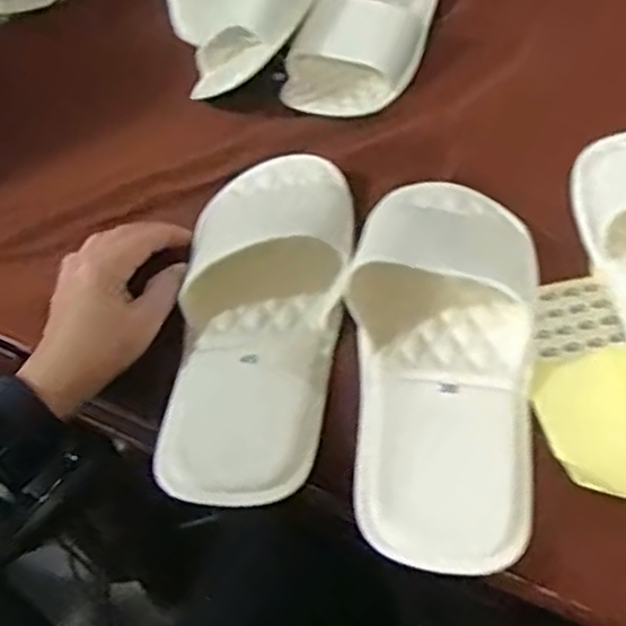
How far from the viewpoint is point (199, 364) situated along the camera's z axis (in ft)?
1.552

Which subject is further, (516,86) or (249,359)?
(516,86)

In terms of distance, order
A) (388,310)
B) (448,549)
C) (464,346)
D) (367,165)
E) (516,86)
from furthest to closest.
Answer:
(516,86) > (367,165) > (388,310) > (464,346) > (448,549)

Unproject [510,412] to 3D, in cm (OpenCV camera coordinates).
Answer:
(11.2, 5.6, 43.6)

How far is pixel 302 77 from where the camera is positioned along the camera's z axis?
65.6 cm

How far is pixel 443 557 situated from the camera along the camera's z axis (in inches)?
15.23

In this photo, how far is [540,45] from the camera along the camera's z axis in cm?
68.9

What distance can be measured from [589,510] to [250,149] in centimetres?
36.4

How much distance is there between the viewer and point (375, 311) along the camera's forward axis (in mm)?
512

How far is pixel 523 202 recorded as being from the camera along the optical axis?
59.7 cm

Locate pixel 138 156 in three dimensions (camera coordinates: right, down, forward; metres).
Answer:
(-0.154, -0.138, 0.679)

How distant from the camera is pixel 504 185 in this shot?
0.601 meters

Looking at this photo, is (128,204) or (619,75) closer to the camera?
(128,204)

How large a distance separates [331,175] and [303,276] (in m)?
0.105

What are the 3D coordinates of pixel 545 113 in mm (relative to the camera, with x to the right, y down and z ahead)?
(196, -169, 653)

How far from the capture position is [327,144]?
0.623m

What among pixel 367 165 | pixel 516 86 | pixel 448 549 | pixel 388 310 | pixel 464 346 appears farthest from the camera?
pixel 516 86

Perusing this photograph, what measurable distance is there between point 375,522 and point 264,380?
111 mm

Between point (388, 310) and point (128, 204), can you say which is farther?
point (128, 204)

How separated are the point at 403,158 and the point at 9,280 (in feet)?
1.154

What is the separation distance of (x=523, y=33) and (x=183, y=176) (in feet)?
1.104

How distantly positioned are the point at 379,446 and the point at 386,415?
0.068ft

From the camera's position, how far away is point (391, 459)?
415 mm
